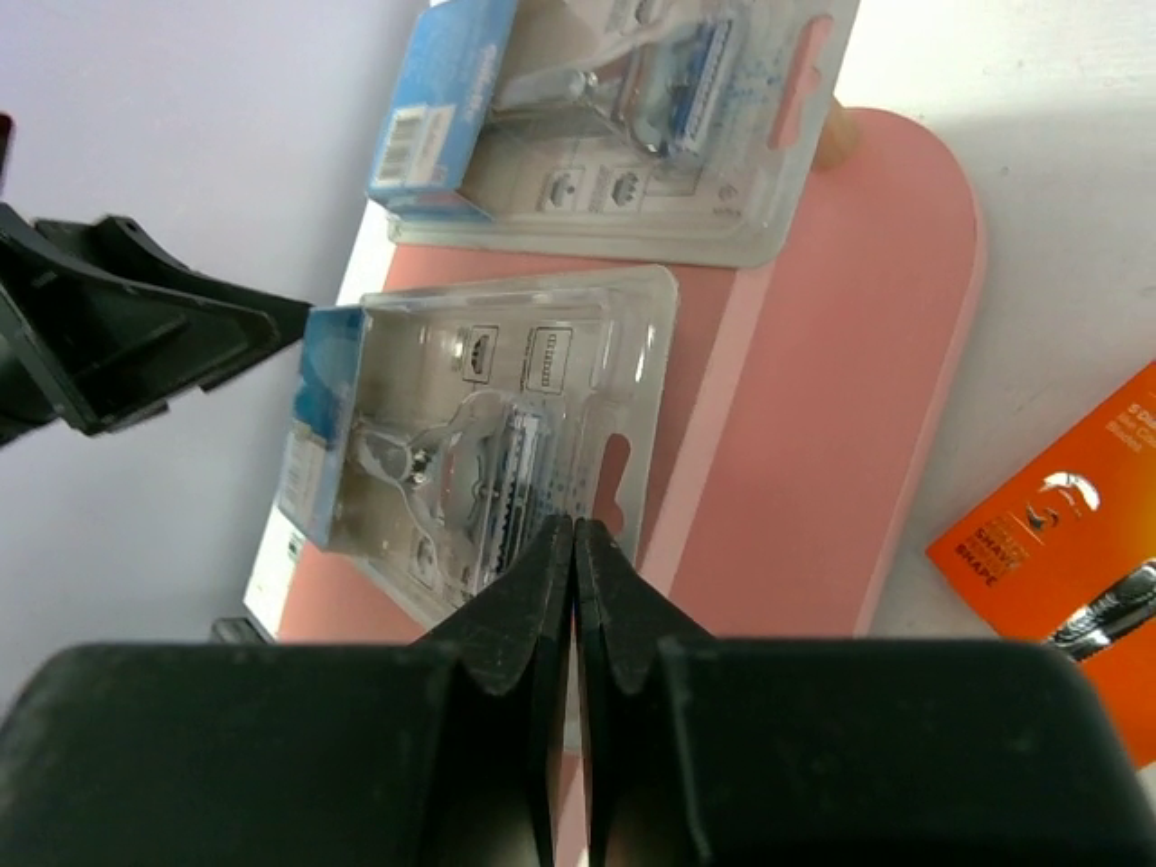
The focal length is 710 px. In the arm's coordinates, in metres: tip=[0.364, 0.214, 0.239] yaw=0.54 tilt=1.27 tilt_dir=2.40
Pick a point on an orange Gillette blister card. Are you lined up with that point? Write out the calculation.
Orange Gillette blister card: pixel (1053, 559)
Spot straight below the gripper: (688, 542)
Gap right in the image ≈ 0.052 m
Gap up in the image ≈ 0.006 m, ignoring height (the point only appears below the landing spot because of the viewpoint)
Image right, in the arm's axes = (cos(yaw), sin(yaw)) = (cos(0.54), sin(0.54)) = (0.858, 0.514)
Image up, in the arm's axes = (-sin(yaw), cos(yaw)) = (-0.514, 0.858)
Move = gap right × image right + gap up × image up = 0.052 × (0.858, 0.514) + 0.006 × (-0.514, 0.858) = (0.042, 0.032) m
Goal = tip + move = (0.364, 0.214) + (0.042, 0.032) = (0.406, 0.246) m
Length of the move = √(0.042² + 0.032²) = 0.053 m
Lined up (within 0.02 m)? 0.053 ≥ 0.02, so no
